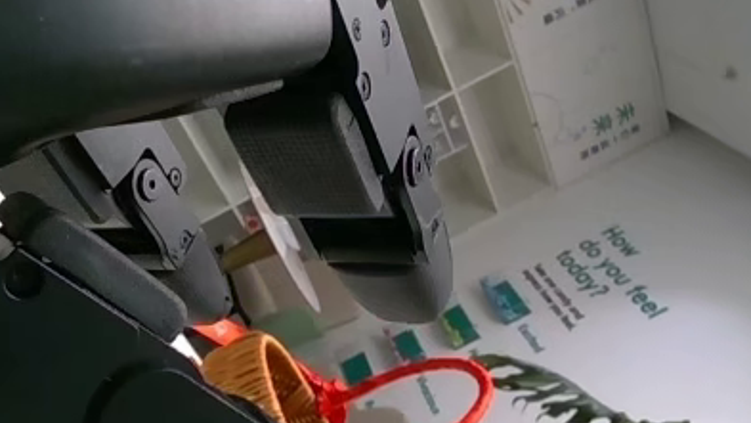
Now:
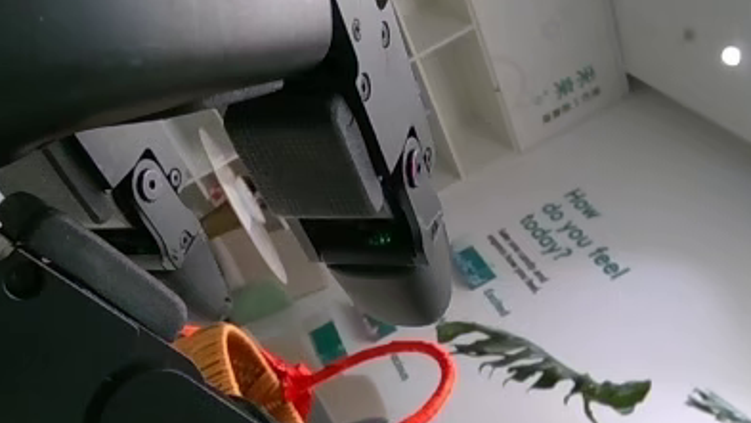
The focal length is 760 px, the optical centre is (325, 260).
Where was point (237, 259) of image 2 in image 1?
[270, 285]
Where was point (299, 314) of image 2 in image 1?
[332, 344]
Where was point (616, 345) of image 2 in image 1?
[653, 385]
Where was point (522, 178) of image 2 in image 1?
[559, 214]
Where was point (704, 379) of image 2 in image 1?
[743, 420]
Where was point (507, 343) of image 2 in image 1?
[541, 378]
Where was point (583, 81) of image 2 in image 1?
[623, 118]
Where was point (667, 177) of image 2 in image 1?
[708, 216]
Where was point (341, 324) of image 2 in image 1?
[371, 355]
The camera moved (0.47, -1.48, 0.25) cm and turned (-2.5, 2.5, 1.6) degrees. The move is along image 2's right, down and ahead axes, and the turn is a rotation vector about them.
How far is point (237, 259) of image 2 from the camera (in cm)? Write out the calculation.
In image 1: (270, 285)
Lens distortion: small
With the camera's turn undone = (270, 285) rotated by (2.5, -2.5, -1.6) degrees = (237, 254)
Shift in y = 254 - 259 = -5 px, too small to triangulate
Depth by eye ≈ 321.2 cm
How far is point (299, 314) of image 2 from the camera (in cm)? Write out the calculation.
In image 1: (332, 344)
Lens distortion: small
With the camera's turn undone = (332, 344) rotated by (2.5, -2.5, -1.6) degrees = (301, 311)
Shift in y = 311 - 314 = -3 px, too small to triangulate
Depth by eye ≈ 388.5 cm
